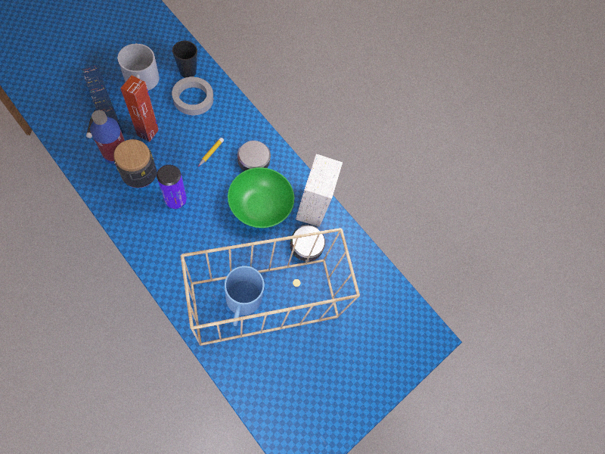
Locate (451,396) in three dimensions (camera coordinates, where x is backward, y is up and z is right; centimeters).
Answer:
(-179.4, -64.7, 56.9)

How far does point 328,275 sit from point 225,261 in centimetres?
25.0

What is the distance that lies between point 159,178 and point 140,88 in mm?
208

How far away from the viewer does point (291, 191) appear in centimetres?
116.3

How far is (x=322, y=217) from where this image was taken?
1130mm

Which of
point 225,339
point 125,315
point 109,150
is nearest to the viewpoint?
point 225,339

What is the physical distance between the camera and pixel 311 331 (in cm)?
108.7

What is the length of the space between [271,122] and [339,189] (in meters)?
0.450

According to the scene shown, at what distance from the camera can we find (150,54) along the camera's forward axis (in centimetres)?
124.7

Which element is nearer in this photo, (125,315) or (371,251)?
(371,251)

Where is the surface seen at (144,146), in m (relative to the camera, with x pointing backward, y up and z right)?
(-1.100, 0.189, -0.372)

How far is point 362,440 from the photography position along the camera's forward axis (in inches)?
66.70

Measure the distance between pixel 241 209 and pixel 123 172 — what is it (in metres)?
0.288

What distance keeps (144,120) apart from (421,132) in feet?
4.823

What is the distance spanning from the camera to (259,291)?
1098mm

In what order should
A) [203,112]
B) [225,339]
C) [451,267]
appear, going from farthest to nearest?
[451,267]
[203,112]
[225,339]

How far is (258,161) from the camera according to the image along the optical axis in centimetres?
119.5

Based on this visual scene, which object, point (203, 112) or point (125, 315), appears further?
point (125, 315)

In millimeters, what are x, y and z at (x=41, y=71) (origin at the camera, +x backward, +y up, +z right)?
(-1253, 416, -699)

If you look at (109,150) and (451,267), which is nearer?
(109,150)

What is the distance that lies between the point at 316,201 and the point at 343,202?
993 mm

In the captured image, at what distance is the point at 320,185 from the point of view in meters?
1.038

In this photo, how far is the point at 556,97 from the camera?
2.430 m
